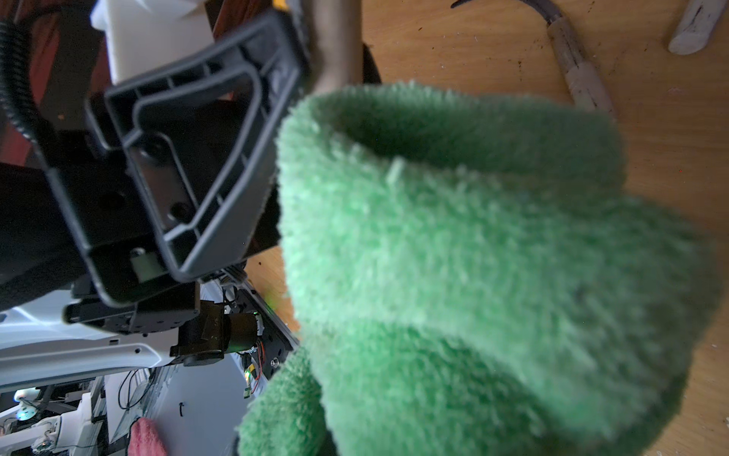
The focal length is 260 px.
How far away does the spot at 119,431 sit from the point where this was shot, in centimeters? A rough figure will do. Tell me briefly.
In camera coordinates, the spot at 119,431 has a depth of 79 cm.

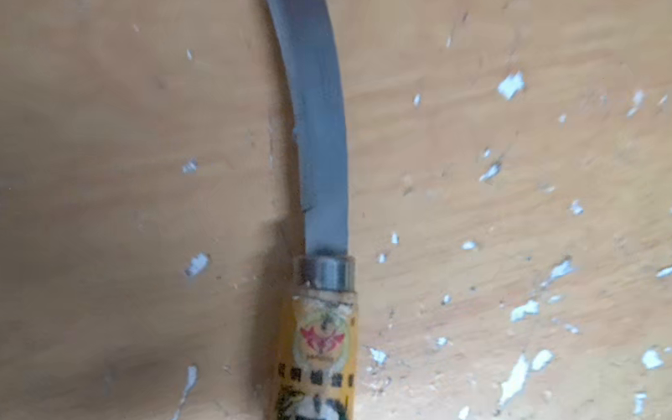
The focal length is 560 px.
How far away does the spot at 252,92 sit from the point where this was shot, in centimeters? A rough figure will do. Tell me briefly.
In camera coordinates, the spot at 252,92 has a depth of 16 cm.

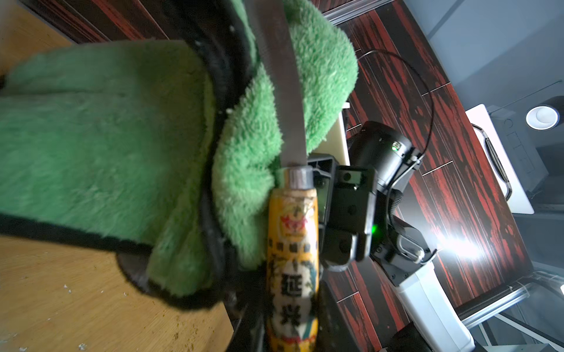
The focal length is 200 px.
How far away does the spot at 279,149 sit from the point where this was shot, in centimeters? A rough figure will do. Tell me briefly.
In camera coordinates, the spot at 279,149 has a depth of 7 cm.

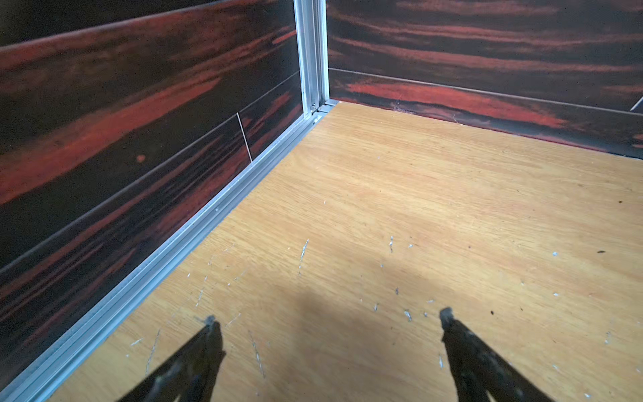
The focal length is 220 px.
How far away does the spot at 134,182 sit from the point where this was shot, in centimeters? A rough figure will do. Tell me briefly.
In camera coordinates, the spot at 134,182 has a depth of 24 cm.

